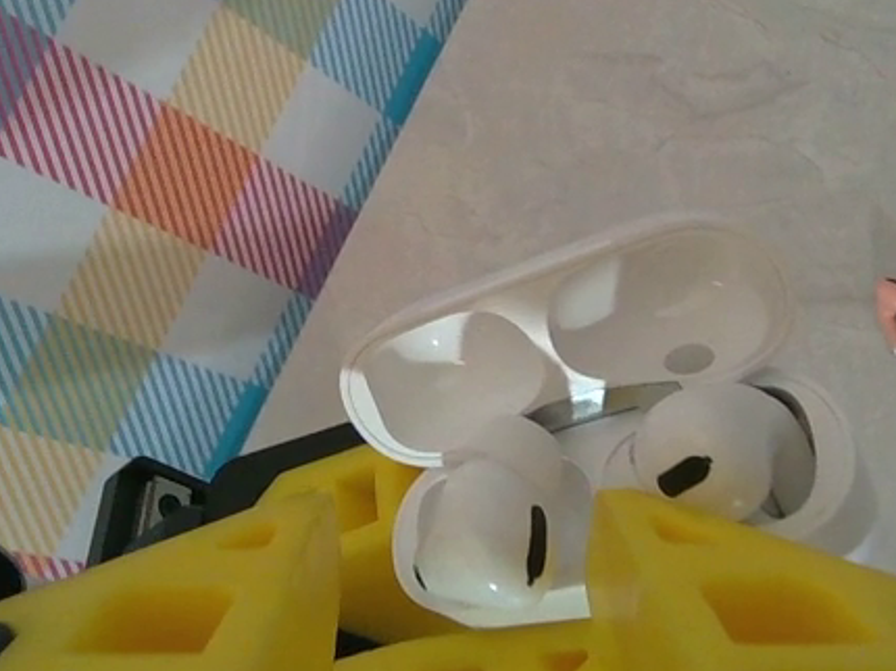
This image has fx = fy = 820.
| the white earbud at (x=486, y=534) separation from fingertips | 0.3 cm |
